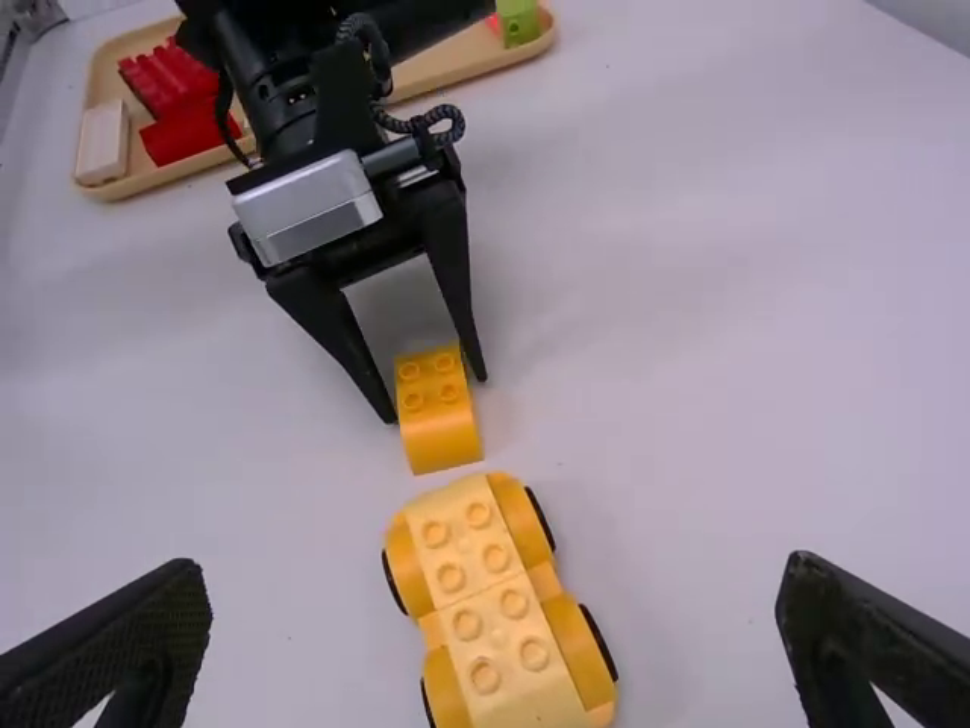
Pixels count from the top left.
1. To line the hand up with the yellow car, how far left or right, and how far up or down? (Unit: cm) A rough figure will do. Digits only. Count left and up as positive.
(-1, -8)
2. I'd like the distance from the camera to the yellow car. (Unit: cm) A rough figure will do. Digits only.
18
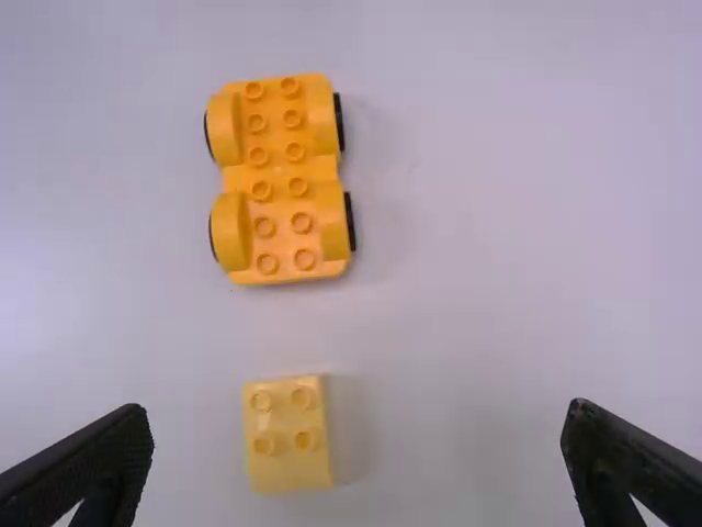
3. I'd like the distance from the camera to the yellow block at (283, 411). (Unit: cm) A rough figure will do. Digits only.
17
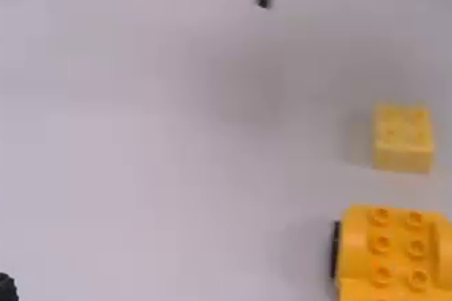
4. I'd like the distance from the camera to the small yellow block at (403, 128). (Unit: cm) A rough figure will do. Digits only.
31
